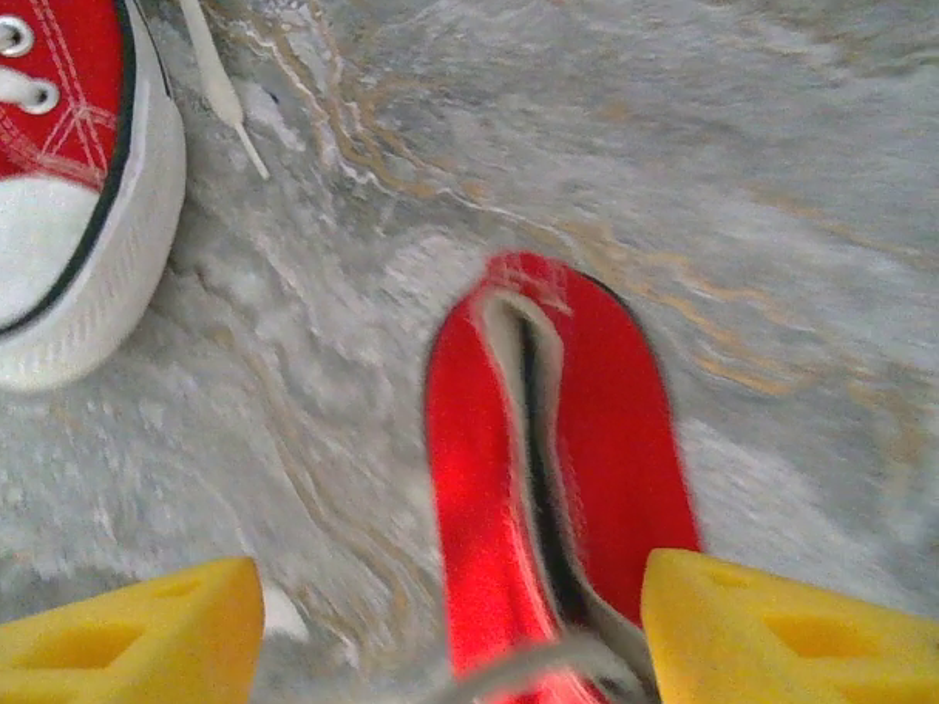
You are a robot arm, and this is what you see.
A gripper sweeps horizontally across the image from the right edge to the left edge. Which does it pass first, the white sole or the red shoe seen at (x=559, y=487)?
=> the red shoe
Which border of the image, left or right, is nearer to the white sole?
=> left
